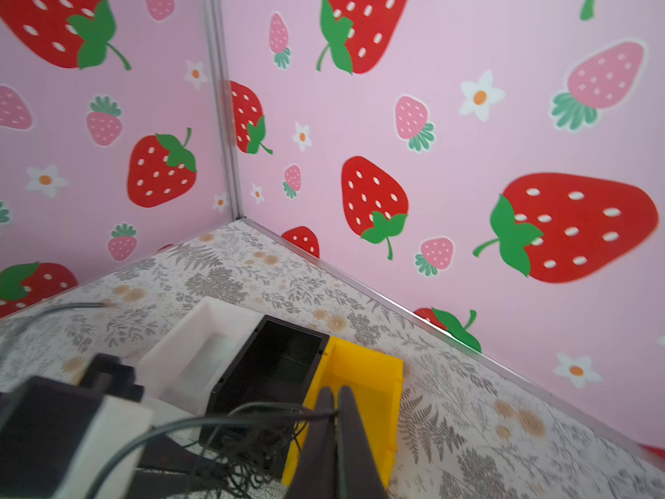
From where this photo was taken, how far away is point (648, 145)? A rough figure will do. Tell me briefly. -> It's roughly 33cm from the lens.
Could you estimate how far point (307, 20) is from the camera? A rough figure will do. Tell me briefly. -> Approximately 55cm.
Estimate how far point (307, 20) lies from point (491, 141) in the physical scene. A rough figure will do. Tell me briefly. -> Approximately 41cm.
Point (491, 141) further away than point (24, 107)? Reply YES or NO. -> NO
What is the depth value of point (247, 64)? A rough figure will do. Tell me briefly. -> It's about 69cm away.
In this photo, does point (653, 461) lie less than 19cm from the point the shot was taken from? Reply YES or NO. -> NO
